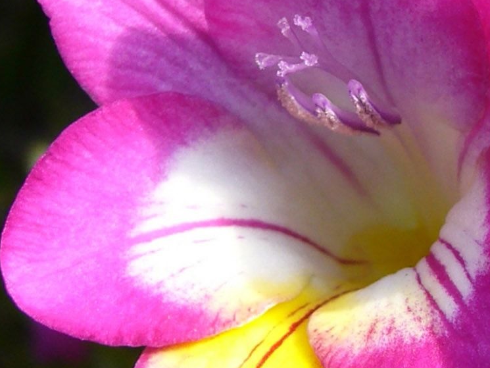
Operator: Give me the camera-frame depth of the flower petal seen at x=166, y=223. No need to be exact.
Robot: 15 centimeters
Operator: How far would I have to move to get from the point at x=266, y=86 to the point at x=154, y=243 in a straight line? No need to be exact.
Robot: 2 centimeters
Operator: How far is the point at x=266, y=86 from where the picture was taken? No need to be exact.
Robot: 15 centimeters
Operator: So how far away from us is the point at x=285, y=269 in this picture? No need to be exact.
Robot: 15 centimeters
